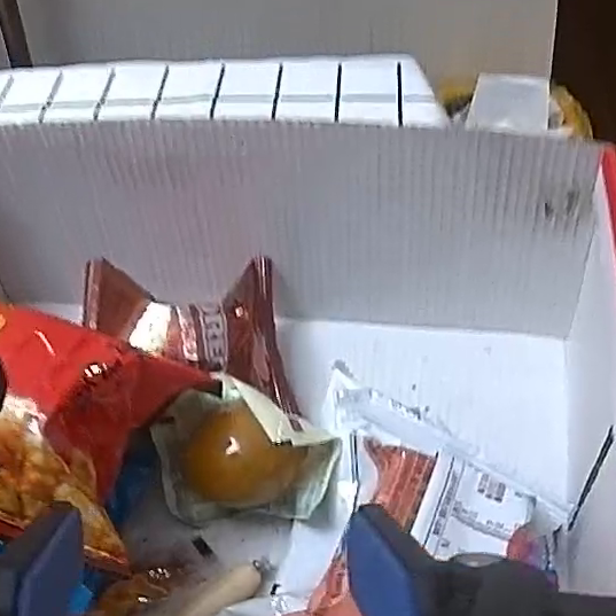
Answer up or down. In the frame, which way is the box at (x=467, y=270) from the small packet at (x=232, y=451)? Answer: up
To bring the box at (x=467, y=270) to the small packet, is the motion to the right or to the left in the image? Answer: left
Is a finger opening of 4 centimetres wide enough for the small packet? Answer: No.
